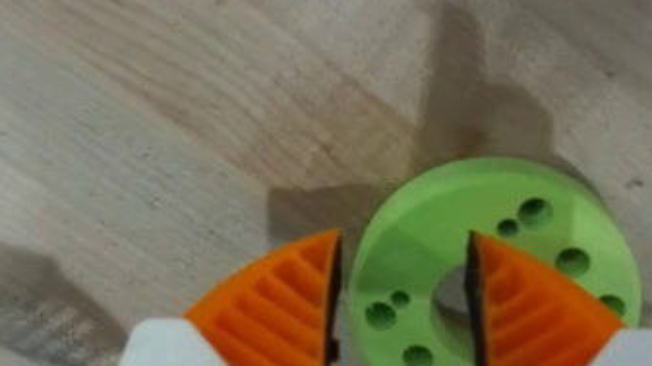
Query: camera to the lime-green disc seen at (414, 235) distance pls
(Unit: mm)
Write "can't see it" for anything that's not in the picture.
Result: 199 mm
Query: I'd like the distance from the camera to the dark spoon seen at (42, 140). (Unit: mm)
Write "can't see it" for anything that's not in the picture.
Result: can't see it
